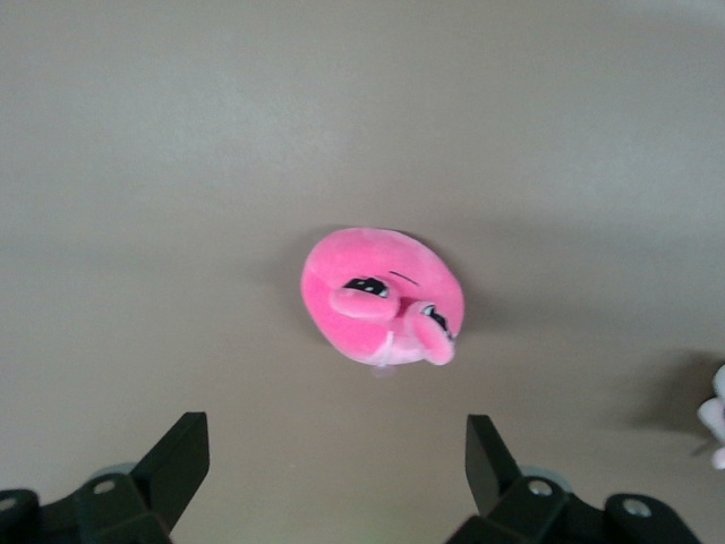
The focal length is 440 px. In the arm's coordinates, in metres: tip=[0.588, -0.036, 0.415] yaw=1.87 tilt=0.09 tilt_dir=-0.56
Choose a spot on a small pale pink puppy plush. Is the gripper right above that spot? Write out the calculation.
Small pale pink puppy plush: at (381, 295)
Spot straight below the gripper: (372, 309)
Error right in the picture ≈ 0.006 m
Error up in the picture ≈ 0.011 m
Picture right, in the arm's axes = (cos(yaw), sin(yaw)) = (cos(1.87), sin(1.87)) = (-0.295, 0.956)
Picture up, in the arm's axes = (-sin(yaw), cos(yaw)) = (-0.956, -0.295)
Move = error right * picture right + error up * picture up = 0.006 * (-0.295, 0.956) + 0.011 * (-0.956, -0.295) = (-0.012, 0.002) m
New position = tip + move = (0.588, -0.036) + (-0.012, 0.002) = (0.576, -0.034) m
Distance to move = sqrt((-0.012)^2 + 0.002^2) = 0.012 m
Lined up (within 0.02 m)? 0.012 < 0.02, so yes
